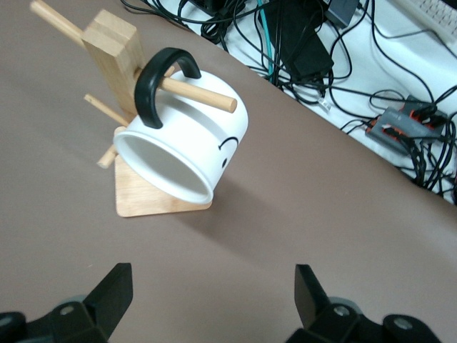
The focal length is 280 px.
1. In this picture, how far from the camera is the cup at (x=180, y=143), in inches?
~7.9 in
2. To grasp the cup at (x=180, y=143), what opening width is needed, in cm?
~9.1 cm
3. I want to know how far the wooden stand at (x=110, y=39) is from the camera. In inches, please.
~6.5 in
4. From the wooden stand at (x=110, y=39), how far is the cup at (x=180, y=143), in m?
~0.078 m
